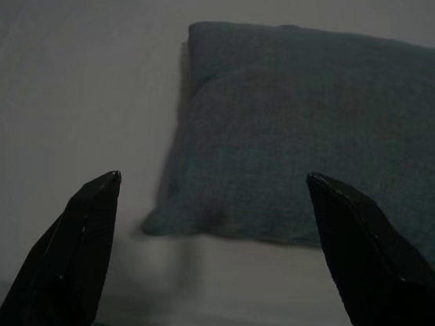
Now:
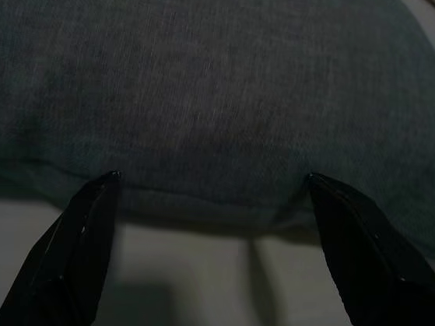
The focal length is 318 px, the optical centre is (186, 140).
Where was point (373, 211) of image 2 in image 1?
on the gripper
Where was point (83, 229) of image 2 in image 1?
on the gripper
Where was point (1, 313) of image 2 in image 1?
on the gripper
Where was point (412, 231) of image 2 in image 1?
out of view
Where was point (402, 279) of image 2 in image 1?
on the gripper
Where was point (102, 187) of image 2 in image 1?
on the gripper
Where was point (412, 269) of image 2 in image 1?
on the gripper
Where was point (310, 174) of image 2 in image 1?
on the gripper
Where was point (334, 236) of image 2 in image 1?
on the gripper
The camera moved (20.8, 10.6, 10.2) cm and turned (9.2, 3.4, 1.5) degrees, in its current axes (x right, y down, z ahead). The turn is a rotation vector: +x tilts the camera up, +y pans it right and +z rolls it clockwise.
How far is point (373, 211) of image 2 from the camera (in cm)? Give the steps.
Same point in image 1: it moves with the camera, so can't triangulate
Depth ≈ 8.3 cm
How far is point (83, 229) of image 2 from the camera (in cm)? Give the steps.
Same point in image 1: it moves with the camera, so can't triangulate
Depth ≈ 7.8 cm
